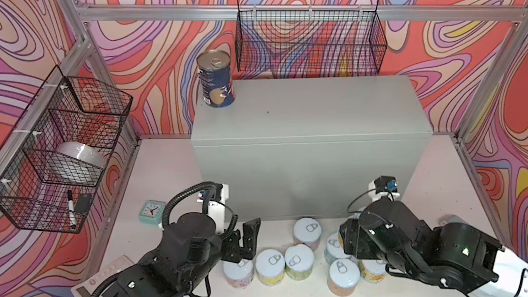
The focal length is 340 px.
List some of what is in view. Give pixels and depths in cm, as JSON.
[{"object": "dark blue tin can", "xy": [214, 65], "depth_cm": 73.4}, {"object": "silver tape roll", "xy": [78, 161], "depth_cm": 71.3}]
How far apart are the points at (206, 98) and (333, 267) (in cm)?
51.3
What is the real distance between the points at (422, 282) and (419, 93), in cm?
85.0
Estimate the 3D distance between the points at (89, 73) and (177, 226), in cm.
75.9
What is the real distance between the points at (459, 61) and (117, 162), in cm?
116.3
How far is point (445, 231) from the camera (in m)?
0.490
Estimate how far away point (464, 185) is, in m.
1.119
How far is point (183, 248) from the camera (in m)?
0.475
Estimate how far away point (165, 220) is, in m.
0.481
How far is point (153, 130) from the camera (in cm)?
125.2
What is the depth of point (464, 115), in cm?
124.1
